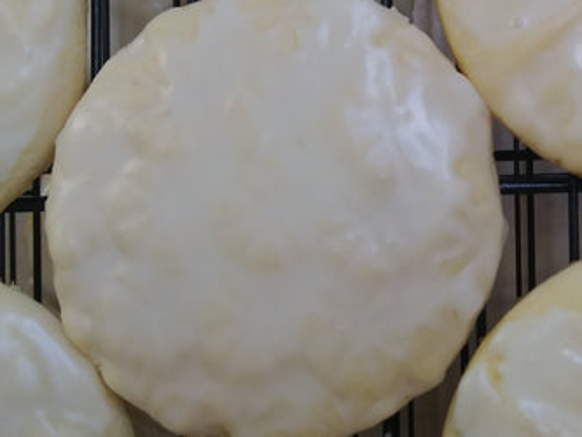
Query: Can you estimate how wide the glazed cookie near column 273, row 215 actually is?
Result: about 7.6 cm
